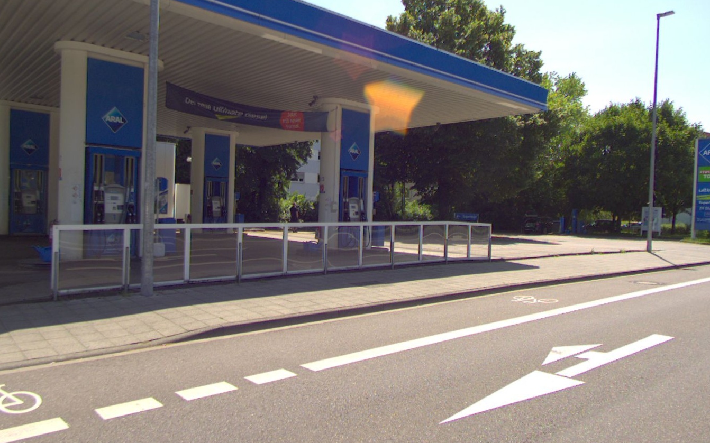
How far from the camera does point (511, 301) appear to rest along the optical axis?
9.75 meters

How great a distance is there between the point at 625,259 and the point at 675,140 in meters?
29.3

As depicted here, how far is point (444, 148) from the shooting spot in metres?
37.3

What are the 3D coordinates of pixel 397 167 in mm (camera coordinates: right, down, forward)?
(3178, -3984, 40848)

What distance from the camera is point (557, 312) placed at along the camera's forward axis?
877 cm

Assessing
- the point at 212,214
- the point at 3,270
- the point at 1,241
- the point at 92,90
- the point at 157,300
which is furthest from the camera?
the point at 212,214

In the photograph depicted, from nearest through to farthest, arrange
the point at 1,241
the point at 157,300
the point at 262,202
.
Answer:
the point at 157,300, the point at 1,241, the point at 262,202

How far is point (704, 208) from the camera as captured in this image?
1496 inches

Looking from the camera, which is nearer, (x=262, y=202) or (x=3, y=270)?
(x=3, y=270)

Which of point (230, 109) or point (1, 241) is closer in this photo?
point (230, 109)

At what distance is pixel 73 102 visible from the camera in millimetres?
10906

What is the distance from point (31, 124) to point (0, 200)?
112 inches

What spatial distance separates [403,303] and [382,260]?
5.71 m

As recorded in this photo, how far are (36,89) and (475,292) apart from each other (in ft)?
47.1

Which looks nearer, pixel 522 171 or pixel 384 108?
pixel 384 108

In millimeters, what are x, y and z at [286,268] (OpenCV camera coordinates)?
(-1591, 1039, 11989)

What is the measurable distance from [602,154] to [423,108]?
3111cm

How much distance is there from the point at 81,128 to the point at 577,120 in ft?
172

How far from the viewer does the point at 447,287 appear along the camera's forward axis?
10.4 metres

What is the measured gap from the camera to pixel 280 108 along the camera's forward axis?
18283mm

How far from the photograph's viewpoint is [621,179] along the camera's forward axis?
43917 millimetres

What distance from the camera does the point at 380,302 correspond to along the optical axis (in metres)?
8.70

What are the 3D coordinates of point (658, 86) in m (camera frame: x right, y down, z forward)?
(13.31, -5.72, 24.29)
